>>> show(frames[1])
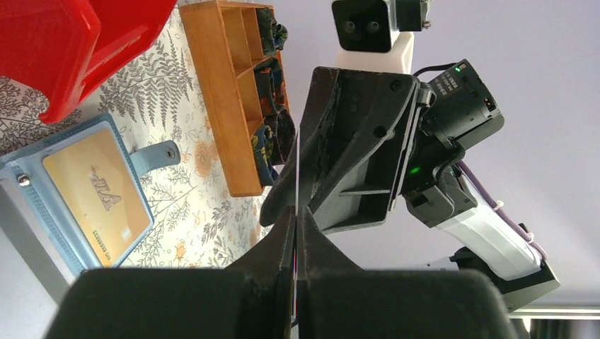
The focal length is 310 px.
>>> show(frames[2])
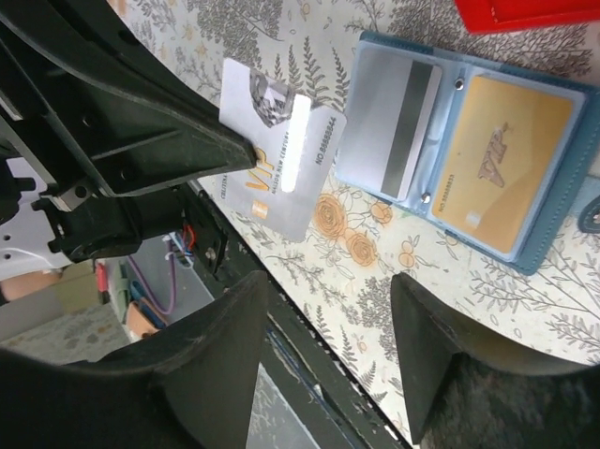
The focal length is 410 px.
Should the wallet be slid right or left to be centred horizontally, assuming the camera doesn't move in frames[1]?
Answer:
right
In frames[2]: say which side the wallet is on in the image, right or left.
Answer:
right
